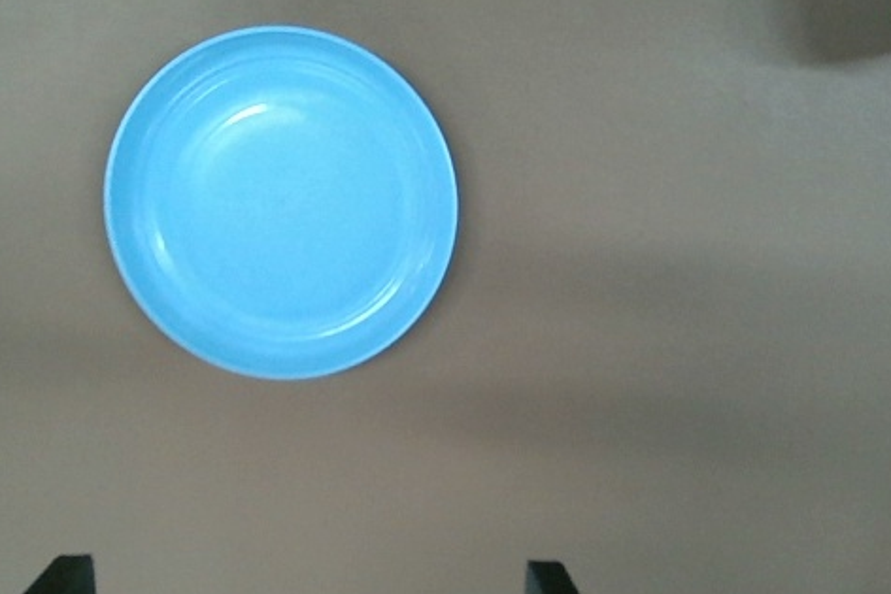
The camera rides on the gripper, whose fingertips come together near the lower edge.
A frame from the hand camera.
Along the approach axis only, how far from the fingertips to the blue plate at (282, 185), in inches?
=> 10.8 in
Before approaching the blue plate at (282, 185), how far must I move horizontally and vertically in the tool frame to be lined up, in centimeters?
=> left 3.5 cm; up 10.2 cm
